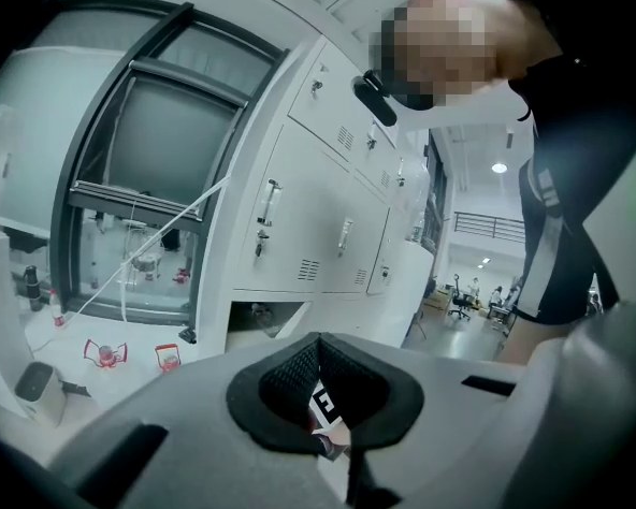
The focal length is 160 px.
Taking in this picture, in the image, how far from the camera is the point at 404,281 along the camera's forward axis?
3.383 feet

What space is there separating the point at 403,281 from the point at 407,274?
5.9cm

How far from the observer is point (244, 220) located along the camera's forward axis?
0.344m

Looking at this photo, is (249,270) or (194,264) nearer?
(249,270)

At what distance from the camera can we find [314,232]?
482 millimetres

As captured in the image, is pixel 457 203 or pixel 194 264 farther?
pixel 457 203

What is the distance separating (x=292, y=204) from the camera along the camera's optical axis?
41.4 cm

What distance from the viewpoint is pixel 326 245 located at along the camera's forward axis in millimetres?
524

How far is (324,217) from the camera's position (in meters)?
0.494

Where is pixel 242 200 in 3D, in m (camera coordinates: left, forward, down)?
(0.169, 0.332, -0.121)

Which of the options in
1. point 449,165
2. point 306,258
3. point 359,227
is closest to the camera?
point 306,258

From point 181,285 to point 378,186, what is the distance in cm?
150.7

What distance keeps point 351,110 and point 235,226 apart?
572 millimetres

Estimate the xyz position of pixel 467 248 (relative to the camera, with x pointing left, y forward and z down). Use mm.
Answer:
(-4887, 4178, -186)

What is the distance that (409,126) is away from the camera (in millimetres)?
1465

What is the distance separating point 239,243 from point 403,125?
2.267 metres

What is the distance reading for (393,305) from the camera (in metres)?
1.045

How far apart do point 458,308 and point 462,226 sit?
109.18 inches

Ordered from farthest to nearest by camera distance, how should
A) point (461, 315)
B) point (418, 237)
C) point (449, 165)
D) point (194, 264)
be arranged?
point (449, 165)
point (461, 315)
point (418, 237)
point (194, 264)

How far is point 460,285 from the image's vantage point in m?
4.215

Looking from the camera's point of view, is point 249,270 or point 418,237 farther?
point 418,237

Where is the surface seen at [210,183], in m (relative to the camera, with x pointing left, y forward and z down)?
(0.678, 0.859, -0.449)

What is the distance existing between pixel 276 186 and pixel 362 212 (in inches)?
14.34
